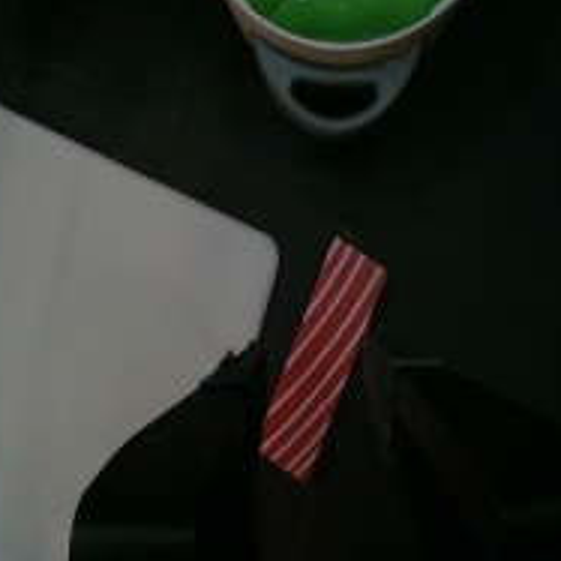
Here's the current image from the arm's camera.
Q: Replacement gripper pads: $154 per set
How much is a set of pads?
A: $154 per set
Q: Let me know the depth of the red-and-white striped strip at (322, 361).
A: Depth: 19.9 centimetres.
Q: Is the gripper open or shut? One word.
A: Open
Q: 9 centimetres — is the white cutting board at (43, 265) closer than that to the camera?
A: no
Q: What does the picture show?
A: A dark gripper over a dark surface, with a red-and-white striped strip between its jaws, a white board on the left and a handled container with something bright green in it at the top.
